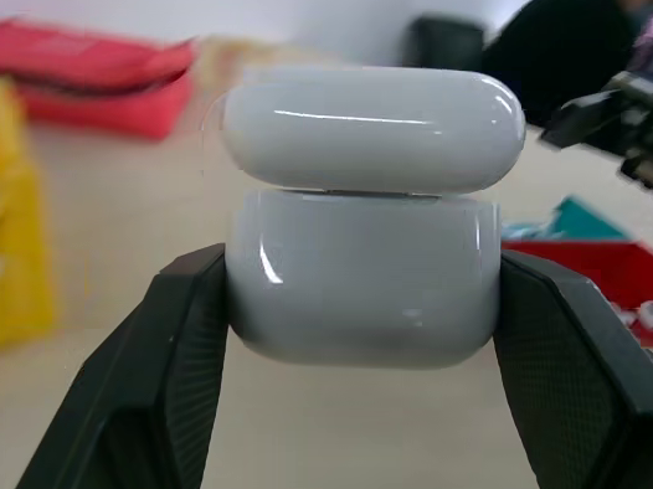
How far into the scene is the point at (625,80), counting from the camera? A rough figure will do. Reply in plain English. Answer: The depth is 27 cm.
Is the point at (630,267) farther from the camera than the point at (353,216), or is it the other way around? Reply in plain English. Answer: Farther: the point at (630,267)
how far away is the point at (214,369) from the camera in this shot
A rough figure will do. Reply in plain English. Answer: It's 8 cm away.
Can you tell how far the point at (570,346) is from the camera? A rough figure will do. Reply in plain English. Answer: The camera is 7 cm from the point at (570,346).
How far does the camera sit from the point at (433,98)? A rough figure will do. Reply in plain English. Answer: Close to 8 cm.
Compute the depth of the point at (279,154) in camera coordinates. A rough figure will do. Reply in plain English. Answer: That's 8 cm.
